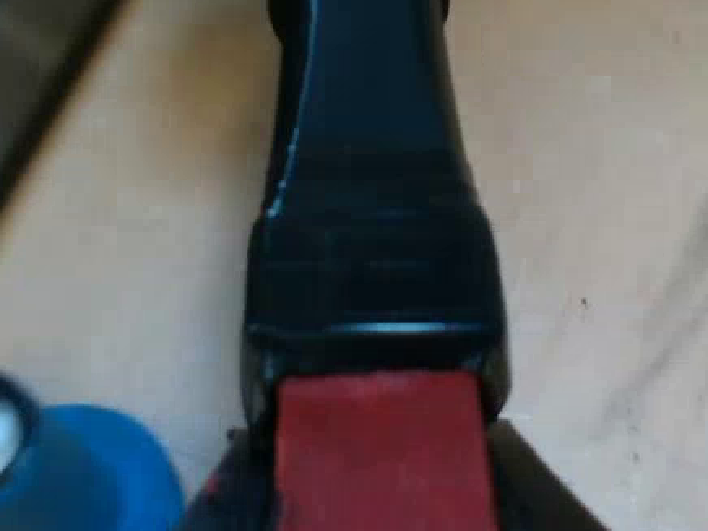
distance camera to the blue tamper at x=47, y=517: 171 millimeters
distance camera to the metal holder at x=364, y=145: 115 millimeters
distance camera to the surface at x=552, y=13: 281 millimeters
distance camera to the surface at x=270, y=395: 96 millimeters
distance camera to the surface at x=133, y=262: 248 millimeters
distance camera to the surface at x=2, y=278: 246 millimeters
camera proximity the surface at x=239, y=64 vs the surface at x=397, y=504: the surface at x=397, y=504
